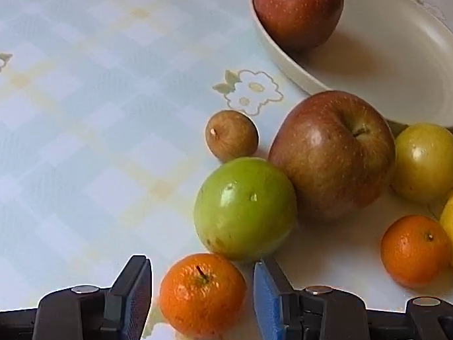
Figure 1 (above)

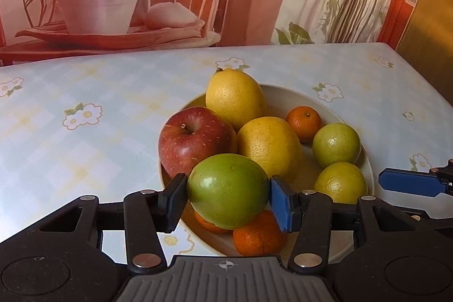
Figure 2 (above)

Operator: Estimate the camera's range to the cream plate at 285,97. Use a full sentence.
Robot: Measured from the camera, the cream plate at 285,97 is 0.294 m away.
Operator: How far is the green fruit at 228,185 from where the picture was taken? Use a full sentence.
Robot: Relative to the camera, the green fruit at 228,185 sits at a depth of 0.132 m.
